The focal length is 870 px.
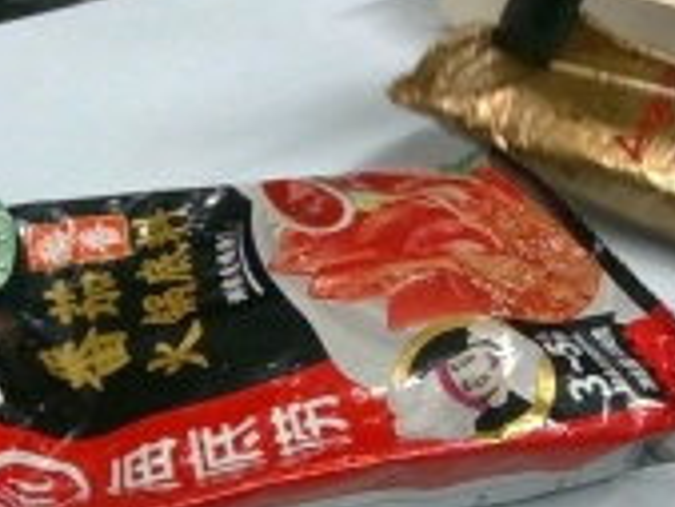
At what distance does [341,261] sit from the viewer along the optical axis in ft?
0.836

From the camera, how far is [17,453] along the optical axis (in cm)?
21.5

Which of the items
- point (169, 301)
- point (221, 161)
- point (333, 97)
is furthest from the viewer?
point (333, 97)

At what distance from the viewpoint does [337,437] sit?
0.211m

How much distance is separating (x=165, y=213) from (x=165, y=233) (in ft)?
0.034

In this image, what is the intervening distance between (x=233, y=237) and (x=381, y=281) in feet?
0.191

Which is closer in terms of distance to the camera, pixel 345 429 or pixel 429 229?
pixel 345 429

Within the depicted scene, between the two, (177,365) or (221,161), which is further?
(221,161)

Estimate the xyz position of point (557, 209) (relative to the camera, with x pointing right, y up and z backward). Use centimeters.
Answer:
(7.1, 1.5, -28.2)

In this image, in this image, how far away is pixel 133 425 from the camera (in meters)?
0.225

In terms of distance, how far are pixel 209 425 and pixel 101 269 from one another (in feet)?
0.263

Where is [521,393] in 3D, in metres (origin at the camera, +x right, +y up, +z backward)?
(0.043, -0.033, -0.210)

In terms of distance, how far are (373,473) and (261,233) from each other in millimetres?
100

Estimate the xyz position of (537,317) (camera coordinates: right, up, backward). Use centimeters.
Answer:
(5.3, -1.6, -23.3)

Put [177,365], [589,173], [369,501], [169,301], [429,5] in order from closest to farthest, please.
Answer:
[369,501], [177,365], [169,301], [589,173], [429,5]

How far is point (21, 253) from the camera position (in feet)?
0.906

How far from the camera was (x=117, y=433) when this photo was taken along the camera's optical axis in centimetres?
22.5

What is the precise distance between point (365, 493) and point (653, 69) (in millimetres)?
210

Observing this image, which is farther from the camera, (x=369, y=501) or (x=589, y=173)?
(x=589, y=173)

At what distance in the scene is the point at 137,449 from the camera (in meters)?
0.218

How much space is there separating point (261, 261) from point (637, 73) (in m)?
0.168

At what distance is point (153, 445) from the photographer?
0.219 m

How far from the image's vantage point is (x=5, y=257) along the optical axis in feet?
0.889
